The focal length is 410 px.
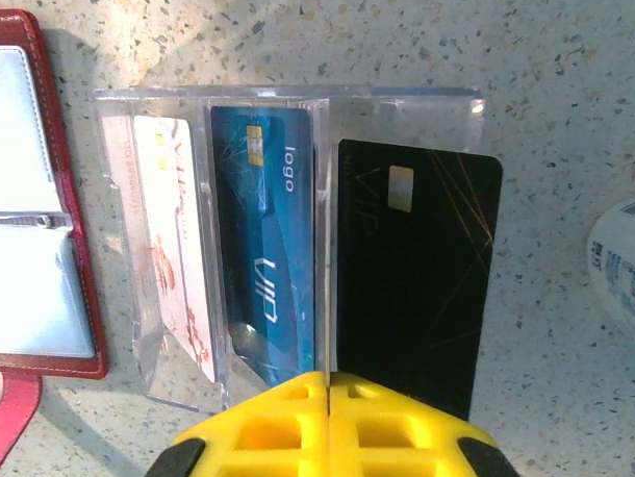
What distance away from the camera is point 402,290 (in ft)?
0.337

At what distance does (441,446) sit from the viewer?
60 mm

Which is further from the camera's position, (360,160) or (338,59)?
(338,59)

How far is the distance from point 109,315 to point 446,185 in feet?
0.548

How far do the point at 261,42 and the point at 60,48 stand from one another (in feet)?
0.255

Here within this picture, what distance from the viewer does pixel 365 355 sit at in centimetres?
11.3

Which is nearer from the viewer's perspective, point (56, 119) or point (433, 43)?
point (433, 43)

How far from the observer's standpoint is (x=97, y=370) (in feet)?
0.636

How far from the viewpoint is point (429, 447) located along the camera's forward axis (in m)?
0.061

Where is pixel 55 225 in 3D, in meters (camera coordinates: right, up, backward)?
(-0.111, 0.005, -0.173)

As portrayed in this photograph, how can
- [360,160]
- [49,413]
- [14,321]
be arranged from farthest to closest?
[49,413] > [14,321] > [360,160]

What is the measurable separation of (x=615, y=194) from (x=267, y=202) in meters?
0.124

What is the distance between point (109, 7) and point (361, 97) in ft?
0.316

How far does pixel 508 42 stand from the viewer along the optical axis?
0.133 metres

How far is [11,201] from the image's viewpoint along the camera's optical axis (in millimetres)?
166

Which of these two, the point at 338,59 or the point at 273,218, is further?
the point at 338,59

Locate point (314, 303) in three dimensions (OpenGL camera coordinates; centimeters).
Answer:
(-0.1, -1.8, -11.4)

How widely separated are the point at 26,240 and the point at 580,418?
248 millimetres

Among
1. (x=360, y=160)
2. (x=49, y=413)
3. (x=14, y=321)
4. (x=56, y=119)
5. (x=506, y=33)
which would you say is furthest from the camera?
(x=49, y=413)

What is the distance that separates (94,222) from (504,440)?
8.13 inches

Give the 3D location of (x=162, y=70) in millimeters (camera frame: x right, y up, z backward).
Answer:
(-57, 62, -151)

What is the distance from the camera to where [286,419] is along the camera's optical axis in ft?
0.230

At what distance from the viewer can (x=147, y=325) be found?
18.9cm
